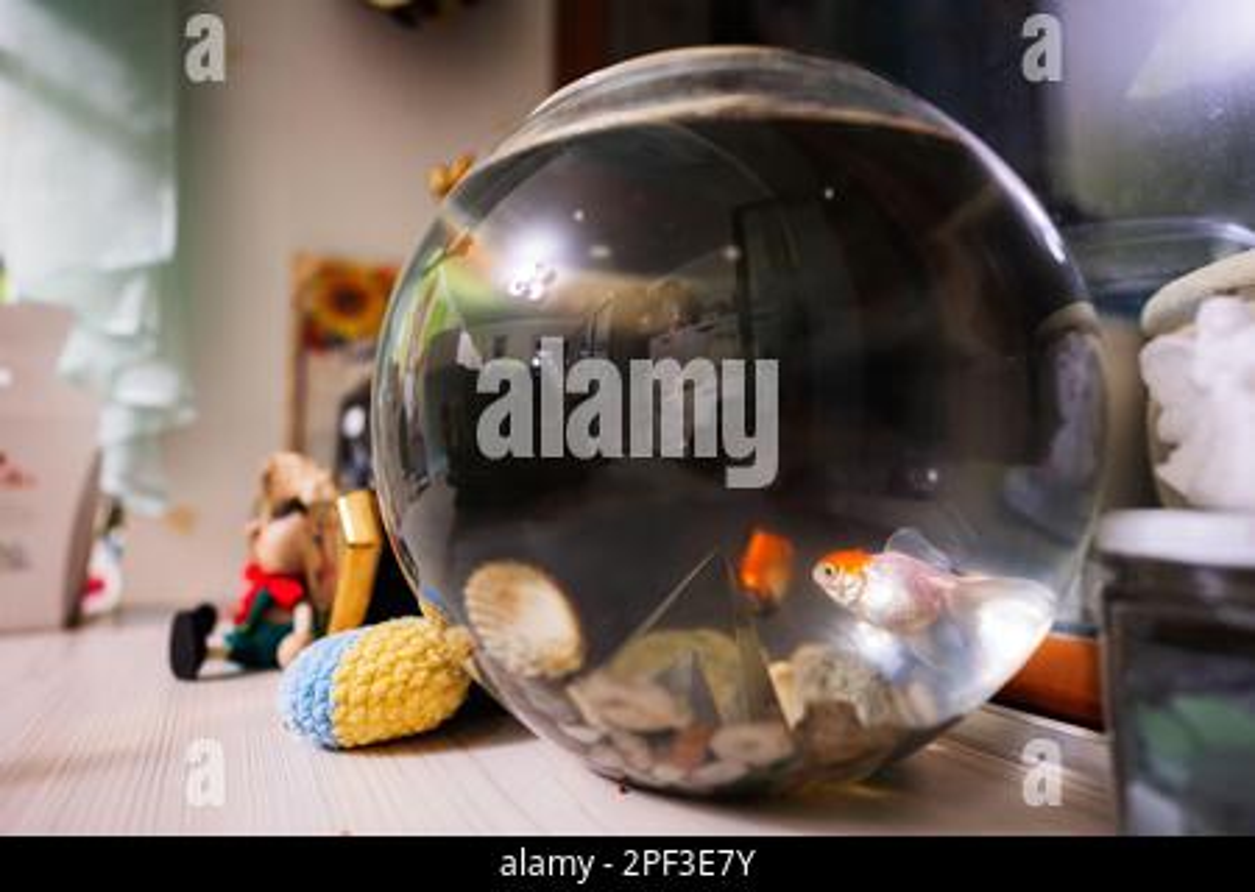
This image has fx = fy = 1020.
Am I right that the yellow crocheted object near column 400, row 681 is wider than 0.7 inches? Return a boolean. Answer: True
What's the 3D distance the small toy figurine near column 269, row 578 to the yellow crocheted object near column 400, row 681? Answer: 7.4 inches
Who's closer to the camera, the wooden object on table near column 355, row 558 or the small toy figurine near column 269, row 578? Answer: The wooden object on table
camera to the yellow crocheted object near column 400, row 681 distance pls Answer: 14.0 inches
